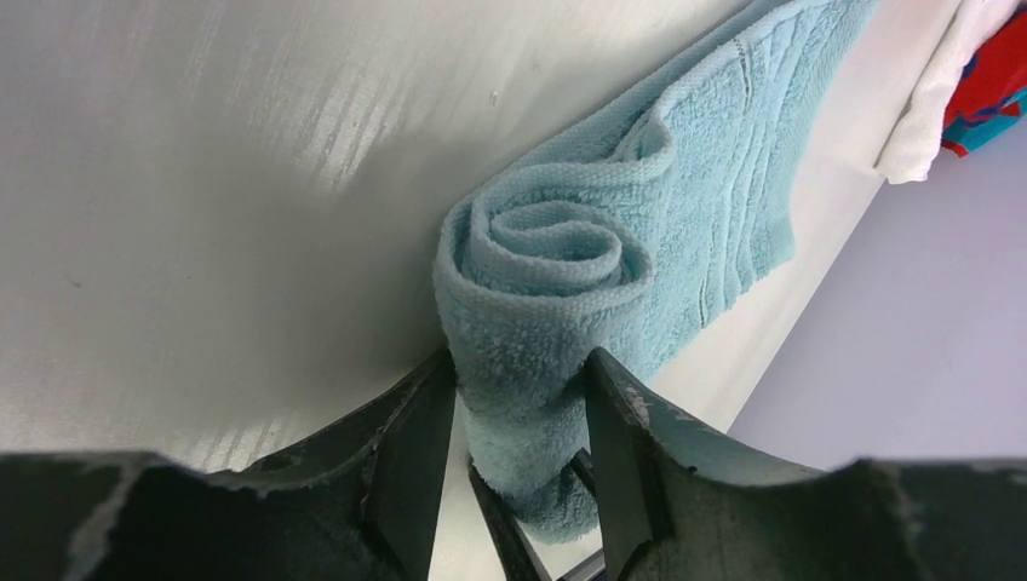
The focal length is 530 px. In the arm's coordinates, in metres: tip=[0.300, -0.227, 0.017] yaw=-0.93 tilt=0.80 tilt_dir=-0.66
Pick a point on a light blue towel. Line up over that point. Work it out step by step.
Light blue towel: pixel (614, 239)
Going straight down, the gripper lands at: (514, 357)
Error right in the image ≈ 0.022 m
Error up in the image ≈ 0.037 m
Image right, in the arm's axes = (cos(yaw), sin(yaw)) = (cos(-0.93), sin(-0.93)) = (0.598, -0.802)
Image up, in the arm's axes = (-sin(yaw), cos(yaw)) = (0.802, 0.598)
Move = error right × image right + error up × image up = 0.022 × (0.598, -0.802) + 0.037 × (0.802, 0.598) = (0.043, 0.004) m
Goal = tip + move = (0.300, -0.227) + (0.043, 0.004) = (0.343, -0.223) m
Length of the move = √(0.043² + 0.004²) = 0.043 m
Lined up before the move (within 0.02 m)? 0.043 ≥ 0.02, so no
